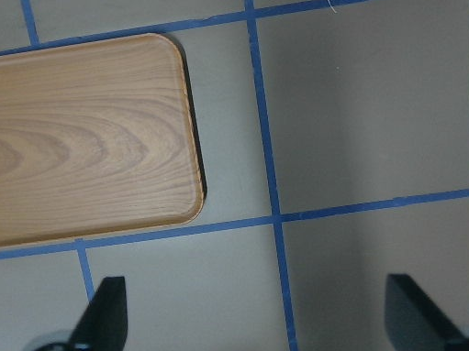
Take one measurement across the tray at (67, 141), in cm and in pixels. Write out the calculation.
Physical size ≈ 22.3 cm
Opposite edges: (47, 50), (75, 236)
Size in the image = √((75 − 47)² + (236 − 50)²) = 188 px
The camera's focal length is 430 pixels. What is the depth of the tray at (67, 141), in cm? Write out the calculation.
Distance from the camera = focal length × physical size ÷ size in the image = 430 × 22.3 ÷ 188 = 51.0 cm
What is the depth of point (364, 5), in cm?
46.3
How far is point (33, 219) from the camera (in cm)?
51.5
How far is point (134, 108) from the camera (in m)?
0.487
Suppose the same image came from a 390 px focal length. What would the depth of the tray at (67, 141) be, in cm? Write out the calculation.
Distance from the camera = focal length × physical size ÷ size in the image = 390 × 22.3 ÷ 188 = 46.3 cm
